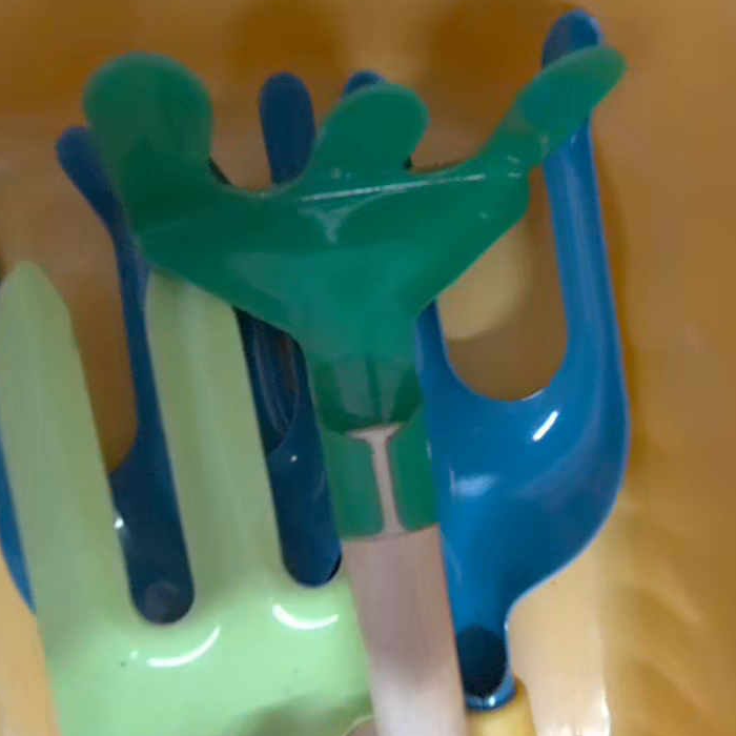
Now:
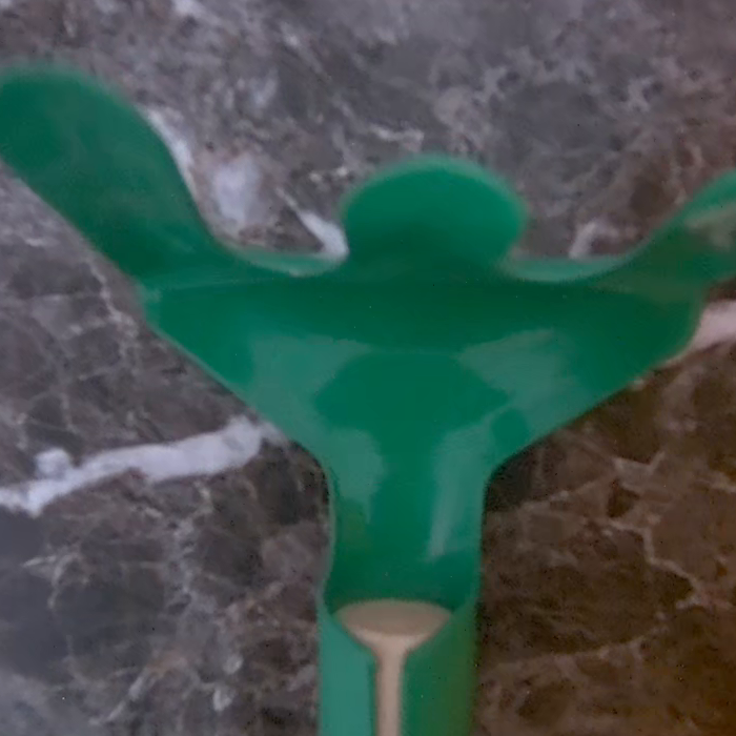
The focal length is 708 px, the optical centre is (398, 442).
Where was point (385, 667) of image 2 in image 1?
moved
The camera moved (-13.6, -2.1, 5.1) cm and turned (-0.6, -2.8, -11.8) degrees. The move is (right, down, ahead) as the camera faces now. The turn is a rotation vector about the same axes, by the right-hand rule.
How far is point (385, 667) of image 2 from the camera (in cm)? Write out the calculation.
Same point in image 1: it moved, so can't triangulate
Estimated depth ≈ 7.7 cm
